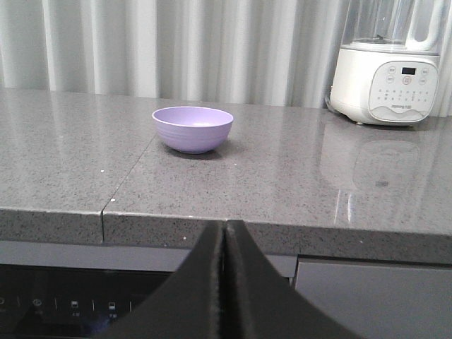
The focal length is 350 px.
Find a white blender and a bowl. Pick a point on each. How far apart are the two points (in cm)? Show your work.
White blender: pixel (385, 82), depth ≈ 76.2 cm
Bowl: pixel (191, 130), depth ≈ 52.6 cm
Difference across the image ≈ 41.3 cm
Depth difference = 76.2 - 52.6 = 23.6 cm
Distance = √(difference across the image² + depth difference²) = √(41.3² + 23.6²) = 47.6 cm
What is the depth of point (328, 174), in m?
0.536
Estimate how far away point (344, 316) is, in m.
0.454
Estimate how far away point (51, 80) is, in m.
0.993
